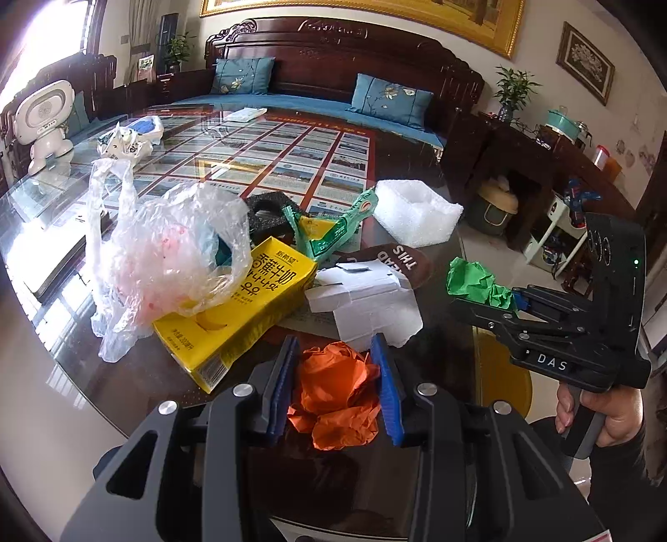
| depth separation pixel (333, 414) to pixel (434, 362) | 98 mm. |
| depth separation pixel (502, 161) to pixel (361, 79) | 197 mm. |
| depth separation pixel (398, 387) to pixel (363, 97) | 1237 mm. |
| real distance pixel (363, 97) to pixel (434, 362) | 1653 mm. |
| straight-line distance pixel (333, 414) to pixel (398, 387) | 37 mm. |
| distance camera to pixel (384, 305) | 198 mm. |
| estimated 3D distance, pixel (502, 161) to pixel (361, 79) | 1018 mm. |
